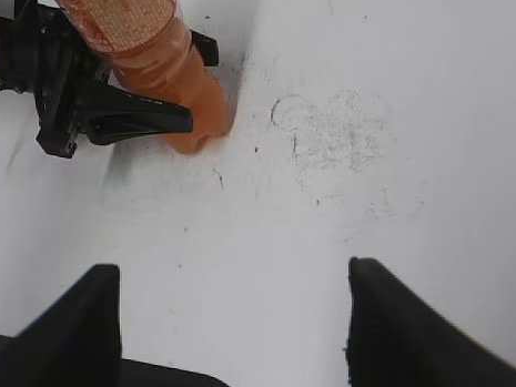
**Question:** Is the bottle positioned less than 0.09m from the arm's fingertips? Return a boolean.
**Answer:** false

